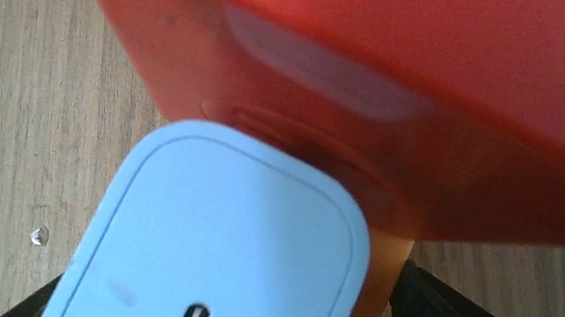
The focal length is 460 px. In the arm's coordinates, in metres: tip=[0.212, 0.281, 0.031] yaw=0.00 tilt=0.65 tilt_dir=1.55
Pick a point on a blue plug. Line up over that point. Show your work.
Blue plug: pixel (205, 301)
Where the gripper would land: (244, 296)
Offset right in the image ≈ -0.005 m
Offset up in the image ≈ 0.006 m
Image right, in the arm's axes = (cos(yaw), sin(yaw)) = (cos(0.00), sin(0.00)) = (1.000, 0.000)
Image up, in the arm's axes = (-sin(yaw), cos(yaw)) = (0.000, 1.000)
Move = offset right · image right + offset up · image up = -0.005 · (1.000, 0.000) + 0.006 · (0.000, 1.000) = (-0.005, 0.006) m
New position = tip + move = (0.212, 0.281) + (-0.005, 0.006) = (0.207, 0.287) m
Length of the move = √((-0.005)² + 0.006²) = 0.008 m
Lined up to begin with (within 0.02 m)? 0.008 < 0.02, so yes
